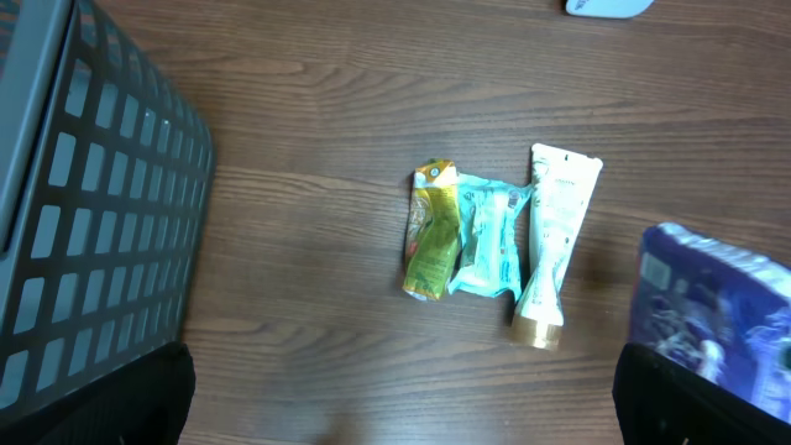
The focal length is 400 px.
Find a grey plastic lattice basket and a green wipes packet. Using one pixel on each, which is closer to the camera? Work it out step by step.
Grey plastic lattice basket: pixel (108, 156), depth ≈ 23.0 cm
Green wipes packet: pixel (492, 199), depth ≈ 40.3 cm
Depths: 23.0 < 40.3
Closer: grey plastic lattice basket
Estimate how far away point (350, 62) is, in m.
0.44
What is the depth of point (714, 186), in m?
0.45
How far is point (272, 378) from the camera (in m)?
0.43
